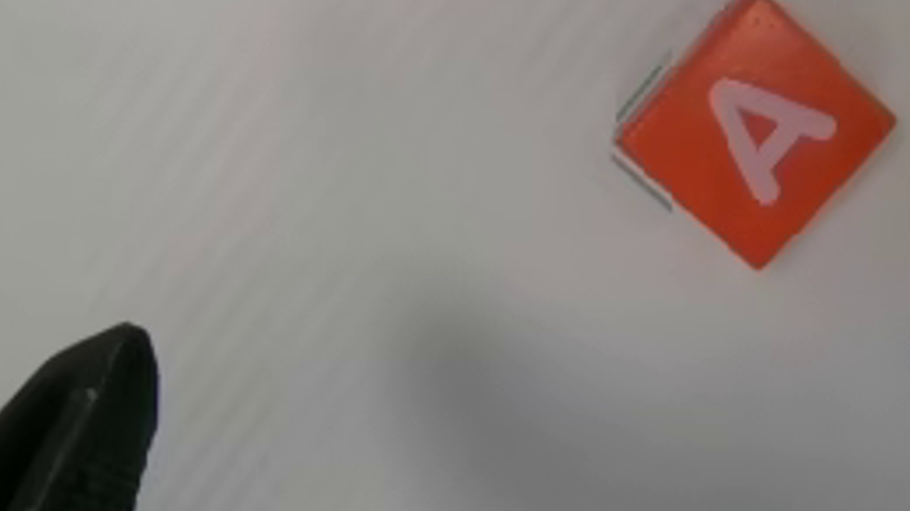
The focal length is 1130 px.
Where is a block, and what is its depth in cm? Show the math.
Location: (750, 134)
Opposite edges: (680, 204), (823, 50)
Size in the image = √((823 - 680)² + (204 - 50)²) = 210 px
True size ≈ 2.9 cm
Depth = focal length × true size / size in the image = 1130 × 2.9 / 210 = 15.6 cm
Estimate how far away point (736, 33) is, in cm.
16.1
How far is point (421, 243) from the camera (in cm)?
18.6
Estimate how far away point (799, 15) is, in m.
0.173
